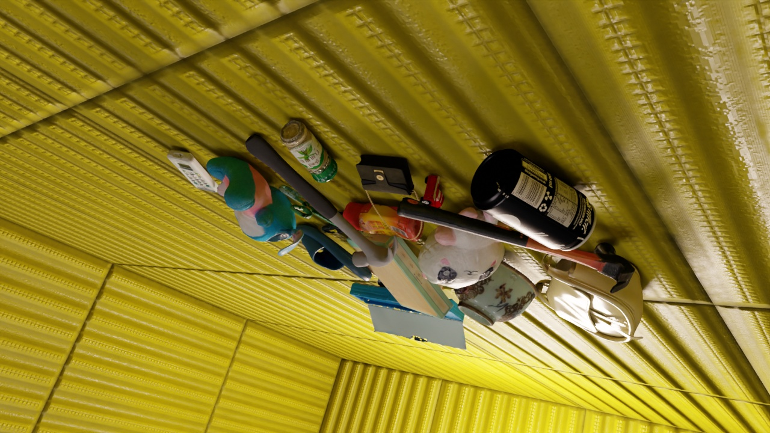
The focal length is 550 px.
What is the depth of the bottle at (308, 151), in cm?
77.2
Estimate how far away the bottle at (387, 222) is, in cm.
92.8
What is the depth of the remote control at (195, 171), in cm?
100.6
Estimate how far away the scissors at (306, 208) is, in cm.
96.7
